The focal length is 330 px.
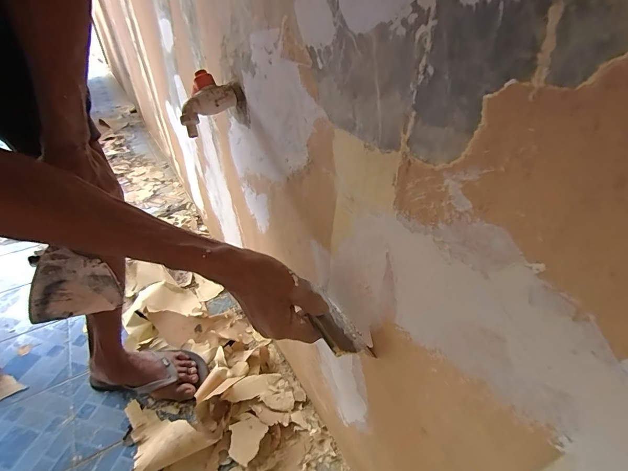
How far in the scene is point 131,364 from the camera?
2.307ft

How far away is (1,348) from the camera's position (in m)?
0.844

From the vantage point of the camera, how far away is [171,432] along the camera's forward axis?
637mm

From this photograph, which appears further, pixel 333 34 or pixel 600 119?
pixel 333 34

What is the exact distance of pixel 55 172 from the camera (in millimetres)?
291

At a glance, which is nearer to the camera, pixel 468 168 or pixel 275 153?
pixel 468 168

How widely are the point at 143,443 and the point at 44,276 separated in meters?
0.447

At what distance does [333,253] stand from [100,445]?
2.154 feet

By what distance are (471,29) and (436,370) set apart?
10.05 inches

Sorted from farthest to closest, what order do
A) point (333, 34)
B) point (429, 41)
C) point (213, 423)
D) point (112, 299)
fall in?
1. point (213, 423)
2. point (112, 299)
3. point (333, 34)
4. point (429, 41)

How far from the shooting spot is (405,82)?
8.59 inches

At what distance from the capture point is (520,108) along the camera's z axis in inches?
6.37

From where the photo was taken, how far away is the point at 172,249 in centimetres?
29.8

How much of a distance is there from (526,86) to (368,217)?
0.542ft

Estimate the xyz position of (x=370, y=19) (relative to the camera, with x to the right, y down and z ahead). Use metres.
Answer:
(0.039, -0.148, 0.229)

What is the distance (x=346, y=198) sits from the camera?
0.326 meters

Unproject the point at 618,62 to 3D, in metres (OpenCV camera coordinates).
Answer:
(0.116, -0.066, 0.127)

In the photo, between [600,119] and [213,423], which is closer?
[600,119]

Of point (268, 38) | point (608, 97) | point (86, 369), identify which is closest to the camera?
point (608, 97)

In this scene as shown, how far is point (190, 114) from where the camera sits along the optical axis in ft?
1.489

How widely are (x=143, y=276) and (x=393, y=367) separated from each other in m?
0.820

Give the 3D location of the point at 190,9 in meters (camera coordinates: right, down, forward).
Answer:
(-0.208, -0.383, 0.563)

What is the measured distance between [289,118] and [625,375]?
1.126ft
